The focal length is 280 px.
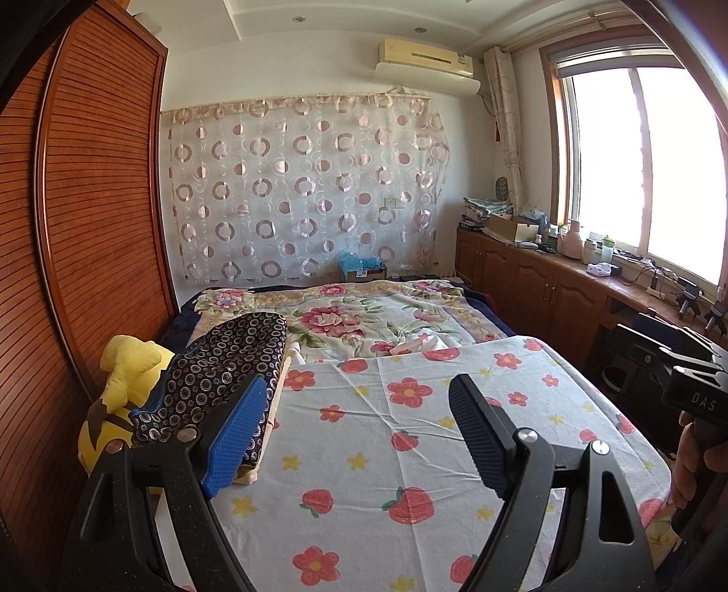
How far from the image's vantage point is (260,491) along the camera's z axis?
251mm

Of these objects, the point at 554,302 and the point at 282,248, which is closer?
the point at 554,302

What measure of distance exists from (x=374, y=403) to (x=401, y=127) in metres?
2.175

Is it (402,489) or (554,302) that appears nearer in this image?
(402,489)

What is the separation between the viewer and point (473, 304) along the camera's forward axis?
1.378 metres

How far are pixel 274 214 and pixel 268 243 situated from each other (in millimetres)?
227

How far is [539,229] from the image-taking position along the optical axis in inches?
65.23

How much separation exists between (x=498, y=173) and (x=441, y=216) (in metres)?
0.703

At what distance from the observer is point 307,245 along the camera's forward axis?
2.125 m

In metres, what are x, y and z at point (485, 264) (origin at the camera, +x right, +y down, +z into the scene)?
(0.966, -0.298, 1.955)

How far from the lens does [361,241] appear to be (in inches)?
86.56

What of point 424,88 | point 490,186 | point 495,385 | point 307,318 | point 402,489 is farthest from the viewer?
point 490,186

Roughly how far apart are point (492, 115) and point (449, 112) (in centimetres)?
45.3

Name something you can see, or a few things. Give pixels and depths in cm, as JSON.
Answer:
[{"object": "flowered sheet", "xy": [410, 456], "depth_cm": 30.6}, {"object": "yellow plush toy", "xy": [123, 378], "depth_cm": 40.9}, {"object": "folded dark garment", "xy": [219, 374], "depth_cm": 33.3}]

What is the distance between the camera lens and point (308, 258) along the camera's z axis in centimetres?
216.5

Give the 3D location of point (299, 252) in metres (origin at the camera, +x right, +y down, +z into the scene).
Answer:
(-0.459, -0.402, 2.131)

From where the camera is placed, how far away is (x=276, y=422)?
0.355m

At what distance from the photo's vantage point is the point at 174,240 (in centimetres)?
187.4
